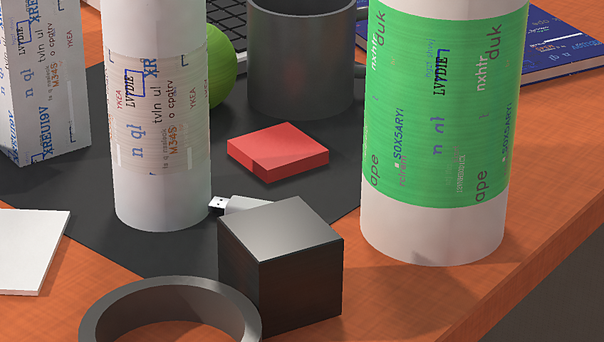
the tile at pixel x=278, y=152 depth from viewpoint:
818 millimeters
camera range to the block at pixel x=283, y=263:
641 millimeters
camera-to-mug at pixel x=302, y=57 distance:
855 millimeters
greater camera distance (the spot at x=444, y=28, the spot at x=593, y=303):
The spot at x=593, y=303
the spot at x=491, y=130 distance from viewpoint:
687 millimeters
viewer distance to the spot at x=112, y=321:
652 millimeters
